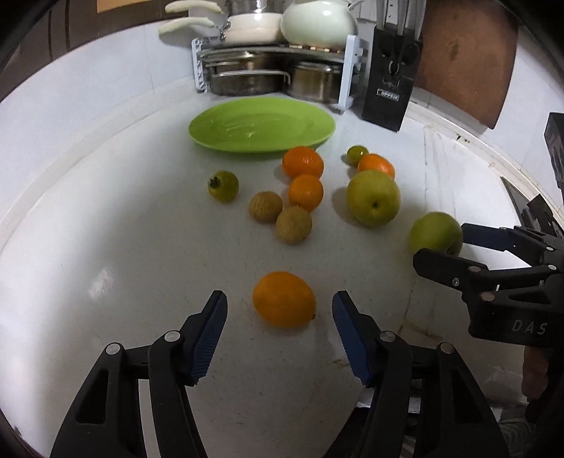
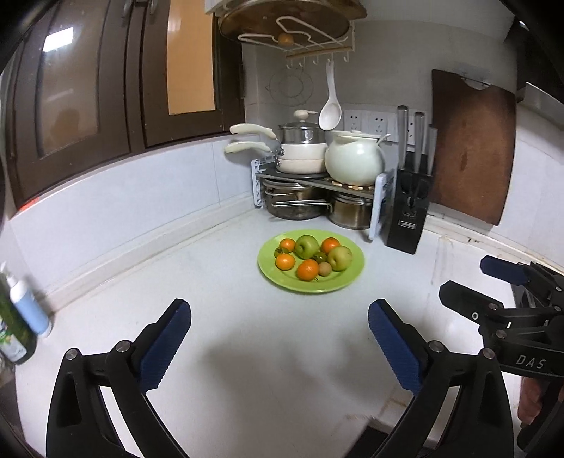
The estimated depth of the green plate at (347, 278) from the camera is 384 millimeters.
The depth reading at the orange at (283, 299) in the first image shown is 116 millimeters.
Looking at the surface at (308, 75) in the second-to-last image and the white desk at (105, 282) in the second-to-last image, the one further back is the surface at (308, 75) in the second-to-last image.
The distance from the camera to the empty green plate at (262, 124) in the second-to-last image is 306 millimeters.
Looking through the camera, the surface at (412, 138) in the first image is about 336 millimeters away.
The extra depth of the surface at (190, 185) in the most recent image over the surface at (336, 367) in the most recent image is 295 millimeters.
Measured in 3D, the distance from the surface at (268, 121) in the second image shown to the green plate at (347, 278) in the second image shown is 562 millimeters.
